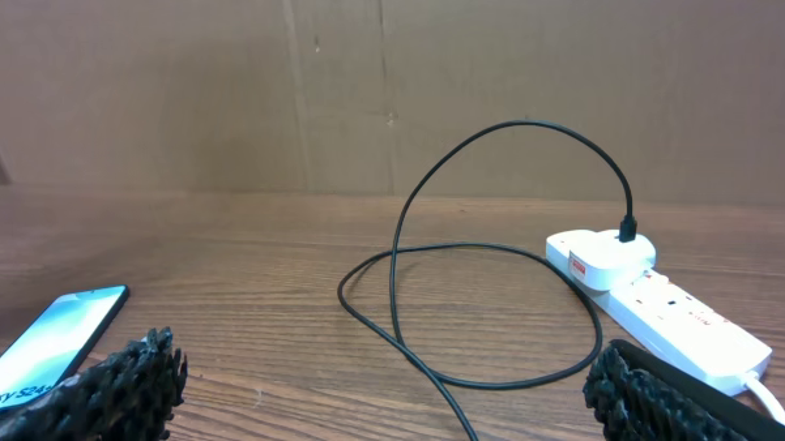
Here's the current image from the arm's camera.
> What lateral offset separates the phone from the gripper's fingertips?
Left by 31.5 cm
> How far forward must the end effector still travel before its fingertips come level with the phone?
About 21.4 cm
